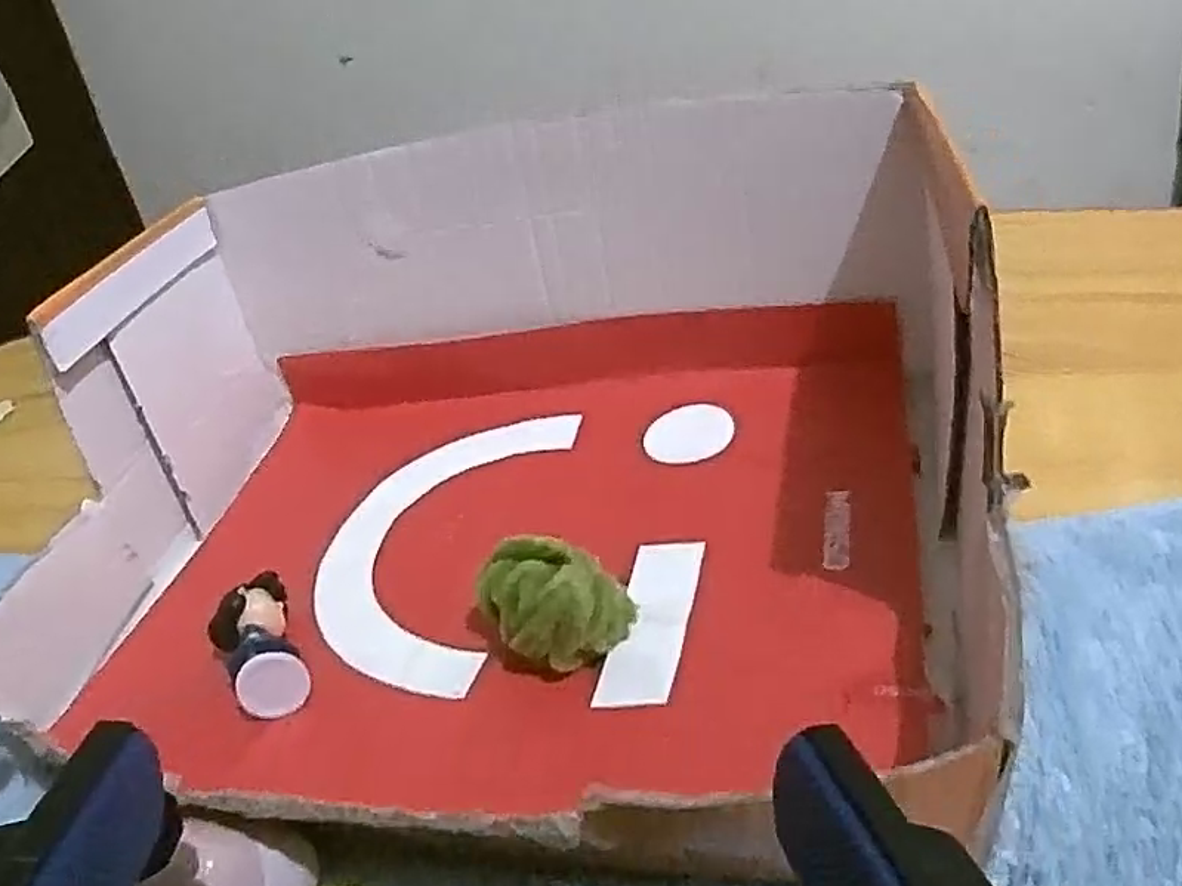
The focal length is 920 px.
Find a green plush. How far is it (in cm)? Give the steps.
Location: (546, 598)
Endpoints: (497, 548), (599, 655)
Size in the image = √((599 - 497)² + (655 - 548)²) = 148 px
Real size ≈ 4.0 cm
Distance from the camera = focal length × real size / size in the image = 920 × 4.0 / 148 = 24.9 cm
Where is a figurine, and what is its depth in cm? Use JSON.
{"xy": [250, 624], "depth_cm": 26.1}
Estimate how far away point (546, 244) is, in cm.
32.6
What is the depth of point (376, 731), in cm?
23.9
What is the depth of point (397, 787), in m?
0.220
